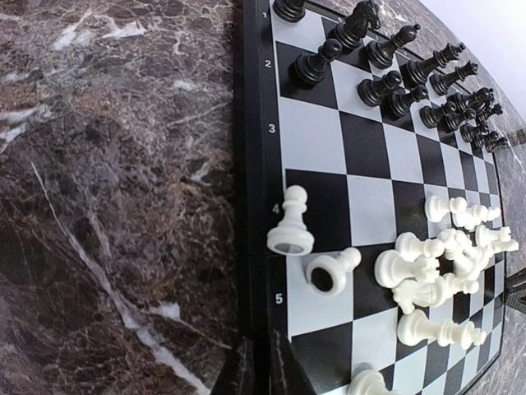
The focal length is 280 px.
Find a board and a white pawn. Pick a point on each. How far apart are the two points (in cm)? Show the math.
Board: pixel (367, 168), depth ≈ 12.5 cm
White pawn: pixel (289, 239), depth ≈ 8.9 cm
Offset across the image ≈ 5.0 cm
Depth offset = 12.5 − 8.9 = 3.6 cm
Straight-line distance = √(offset across the image² + depth offset²) = √(5.0² + 3.6²) = 6.2 cm
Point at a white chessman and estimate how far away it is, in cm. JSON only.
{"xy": [393, 269], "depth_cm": 11.4}
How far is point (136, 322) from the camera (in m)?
0.092
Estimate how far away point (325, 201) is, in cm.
11.2
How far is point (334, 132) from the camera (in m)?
0.121
